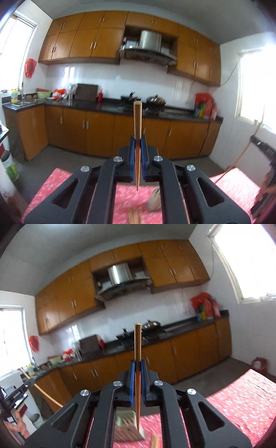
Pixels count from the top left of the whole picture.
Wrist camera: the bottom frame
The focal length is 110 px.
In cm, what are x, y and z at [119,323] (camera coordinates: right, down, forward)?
(-32.1, -22.6, 189.1)

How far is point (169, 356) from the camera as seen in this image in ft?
4.48

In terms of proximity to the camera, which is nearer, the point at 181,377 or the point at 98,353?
the point at 181,377

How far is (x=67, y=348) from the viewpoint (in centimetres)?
197.4

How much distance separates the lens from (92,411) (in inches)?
2.36

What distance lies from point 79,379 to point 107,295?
141.1 cm

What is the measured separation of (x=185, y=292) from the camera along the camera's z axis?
180.5 centimetres

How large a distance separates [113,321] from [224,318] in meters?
1.92

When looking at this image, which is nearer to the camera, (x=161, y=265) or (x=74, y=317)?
(x=161, y=265)

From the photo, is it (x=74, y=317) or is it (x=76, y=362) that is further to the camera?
(x=74, y=317)

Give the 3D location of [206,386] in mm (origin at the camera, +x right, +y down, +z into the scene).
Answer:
(924, 673, 1099)

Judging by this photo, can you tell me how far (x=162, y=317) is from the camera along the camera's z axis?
6.122ft

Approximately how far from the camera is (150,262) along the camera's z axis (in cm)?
140.9

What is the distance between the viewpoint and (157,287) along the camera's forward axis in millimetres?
1521

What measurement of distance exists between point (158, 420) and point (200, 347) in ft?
4.28

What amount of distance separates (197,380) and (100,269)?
2343mm

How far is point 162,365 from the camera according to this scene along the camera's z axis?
1.38 m
